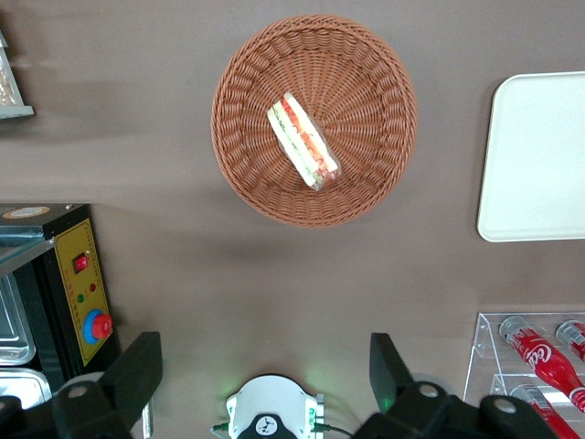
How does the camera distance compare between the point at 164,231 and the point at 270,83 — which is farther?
the point at 164,231

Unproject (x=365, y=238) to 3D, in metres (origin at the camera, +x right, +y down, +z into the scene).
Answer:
(0.122, 0.024, 0.618)

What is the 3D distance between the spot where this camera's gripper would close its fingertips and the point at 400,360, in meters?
0.063

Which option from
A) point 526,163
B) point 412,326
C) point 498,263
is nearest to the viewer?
point 526,163

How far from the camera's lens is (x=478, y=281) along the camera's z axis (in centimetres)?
64.1

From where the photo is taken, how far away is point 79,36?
522 millimetres

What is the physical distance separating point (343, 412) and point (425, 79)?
0.667m

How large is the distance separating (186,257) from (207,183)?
14.5cm

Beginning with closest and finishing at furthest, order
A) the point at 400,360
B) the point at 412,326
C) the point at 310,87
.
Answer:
the point at 400,360, the point at 310,87, the point at 412,326

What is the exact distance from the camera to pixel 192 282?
2.150 ft

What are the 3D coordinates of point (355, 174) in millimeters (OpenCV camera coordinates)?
(96, -80, 568)

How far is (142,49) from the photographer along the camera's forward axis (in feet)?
1.726

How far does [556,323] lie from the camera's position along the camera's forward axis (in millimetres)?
665

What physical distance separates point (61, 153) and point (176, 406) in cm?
55.5

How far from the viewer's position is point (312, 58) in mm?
515

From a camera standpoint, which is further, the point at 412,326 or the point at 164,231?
the point at 412,326

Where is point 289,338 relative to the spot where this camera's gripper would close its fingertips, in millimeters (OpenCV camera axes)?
(1, 172, 529)

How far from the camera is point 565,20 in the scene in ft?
1.644

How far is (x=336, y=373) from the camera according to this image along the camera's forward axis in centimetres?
71.9

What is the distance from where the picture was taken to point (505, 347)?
2.247ft

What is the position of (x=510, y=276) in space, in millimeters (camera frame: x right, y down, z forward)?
(389, 95, 636)

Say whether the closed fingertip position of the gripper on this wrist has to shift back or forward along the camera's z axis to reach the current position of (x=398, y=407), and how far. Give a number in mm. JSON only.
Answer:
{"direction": "back", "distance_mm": 67}

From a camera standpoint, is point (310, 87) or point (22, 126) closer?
point (310, 87)

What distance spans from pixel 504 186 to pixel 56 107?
28.83 inches

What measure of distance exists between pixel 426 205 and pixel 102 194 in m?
0.550

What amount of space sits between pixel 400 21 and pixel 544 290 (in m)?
0.531

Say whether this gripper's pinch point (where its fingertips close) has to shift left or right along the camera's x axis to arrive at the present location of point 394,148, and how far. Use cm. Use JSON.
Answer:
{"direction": "right", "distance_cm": 16.0}
